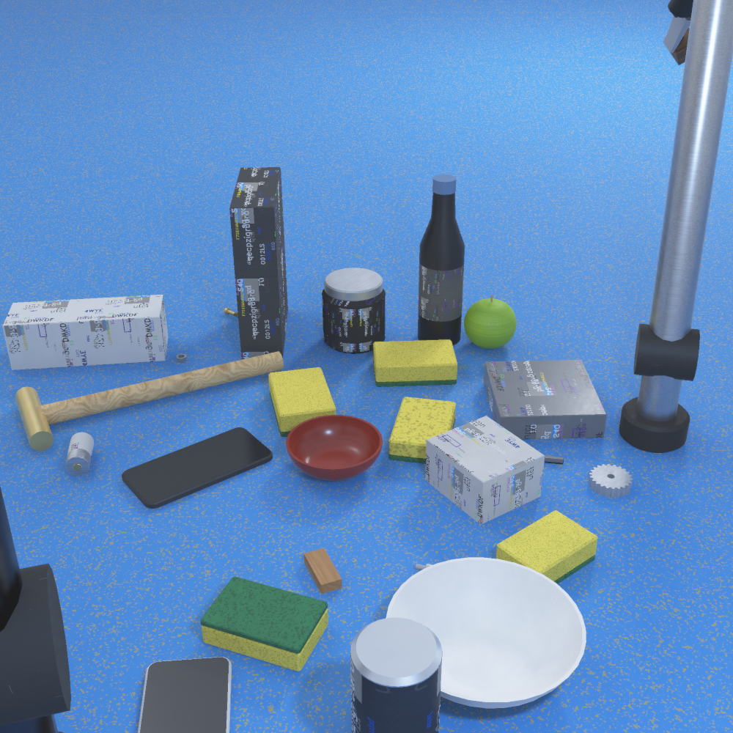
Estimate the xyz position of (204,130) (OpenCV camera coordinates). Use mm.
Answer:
(-372, -540, 2245)

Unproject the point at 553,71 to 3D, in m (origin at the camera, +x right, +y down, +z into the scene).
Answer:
(0.518, -0.820, 2.721)

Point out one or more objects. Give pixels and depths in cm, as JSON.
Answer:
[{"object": "bottle", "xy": [441, 267], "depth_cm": 128.3}]

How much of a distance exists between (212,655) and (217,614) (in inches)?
1.39

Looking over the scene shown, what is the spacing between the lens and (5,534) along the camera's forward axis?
58.4cm

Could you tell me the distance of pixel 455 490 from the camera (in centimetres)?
103.2

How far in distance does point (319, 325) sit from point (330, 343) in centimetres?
8.0

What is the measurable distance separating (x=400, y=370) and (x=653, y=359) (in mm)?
320

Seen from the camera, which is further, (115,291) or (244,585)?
(115,291)

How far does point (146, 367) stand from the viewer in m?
1.30

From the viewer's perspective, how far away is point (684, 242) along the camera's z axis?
40.75 inches

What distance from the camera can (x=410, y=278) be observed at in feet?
5.04

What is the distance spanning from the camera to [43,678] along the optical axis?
23.37 inches

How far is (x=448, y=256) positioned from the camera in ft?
4.19

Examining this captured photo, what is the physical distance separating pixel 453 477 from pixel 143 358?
49.7 centimetres

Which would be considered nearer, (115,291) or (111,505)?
(111,505)

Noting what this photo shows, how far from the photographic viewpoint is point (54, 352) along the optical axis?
129.0 centimetres

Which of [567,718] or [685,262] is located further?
[685,262]
